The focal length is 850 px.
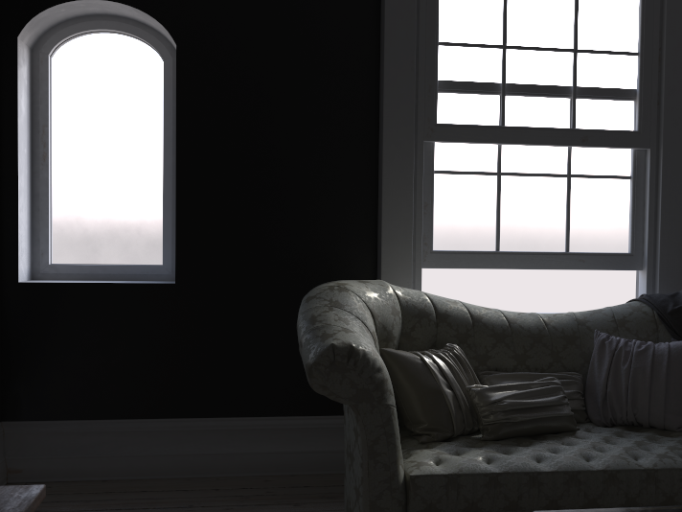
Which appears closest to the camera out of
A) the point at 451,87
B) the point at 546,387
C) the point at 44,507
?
the point at 546,387

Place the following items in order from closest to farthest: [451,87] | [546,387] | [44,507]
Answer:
1. [546,387]
2. [44,507]
3. [451,87]

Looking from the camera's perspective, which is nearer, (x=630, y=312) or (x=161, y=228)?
(x=630, y=312)

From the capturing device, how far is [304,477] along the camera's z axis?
15.5ft

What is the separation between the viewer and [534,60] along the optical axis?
4.89 meters

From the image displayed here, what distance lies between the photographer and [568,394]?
407 centimetres

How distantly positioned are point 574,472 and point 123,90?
3.33 metres

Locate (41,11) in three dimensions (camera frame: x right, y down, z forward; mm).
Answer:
(-1598, -1302, 4654)

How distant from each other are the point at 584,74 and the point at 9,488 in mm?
3981

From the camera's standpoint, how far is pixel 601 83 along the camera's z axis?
4944 mm

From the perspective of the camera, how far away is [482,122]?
4.86 meters

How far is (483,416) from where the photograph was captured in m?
3.74

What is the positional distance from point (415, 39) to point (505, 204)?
1070 millimetres

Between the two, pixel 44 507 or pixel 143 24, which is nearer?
pixel 44 507

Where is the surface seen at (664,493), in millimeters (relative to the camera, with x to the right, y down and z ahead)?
(1305, 957, 3353)

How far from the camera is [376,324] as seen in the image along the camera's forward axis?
388cm

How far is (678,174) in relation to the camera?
4.95m

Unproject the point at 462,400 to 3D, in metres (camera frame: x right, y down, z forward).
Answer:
(0.55, 0.65, 3.80)

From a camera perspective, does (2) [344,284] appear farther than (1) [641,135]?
No

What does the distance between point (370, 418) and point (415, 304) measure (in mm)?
1093

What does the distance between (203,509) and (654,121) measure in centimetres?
334

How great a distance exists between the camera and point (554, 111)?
491 centimetres

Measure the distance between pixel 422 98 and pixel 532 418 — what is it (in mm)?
1966
